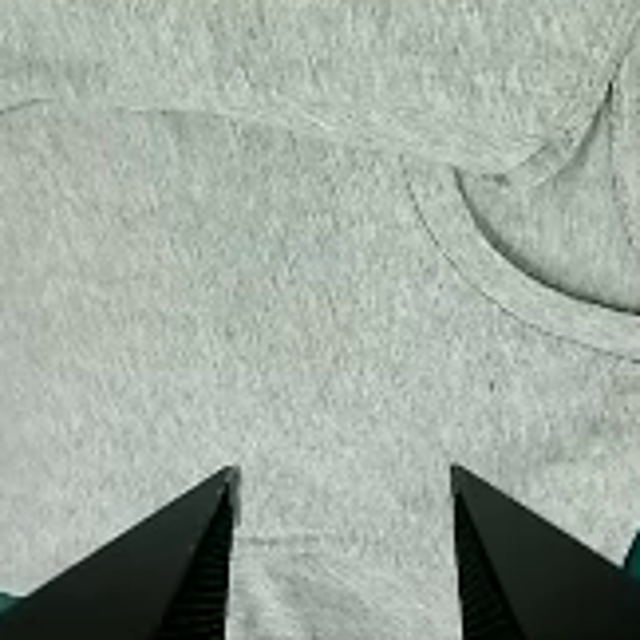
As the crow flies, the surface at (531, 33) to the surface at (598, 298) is 0.090 m.
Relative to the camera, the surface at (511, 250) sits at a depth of 0.317 m.
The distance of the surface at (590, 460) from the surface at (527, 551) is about 0.206 m.
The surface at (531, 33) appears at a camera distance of 0.289 m.
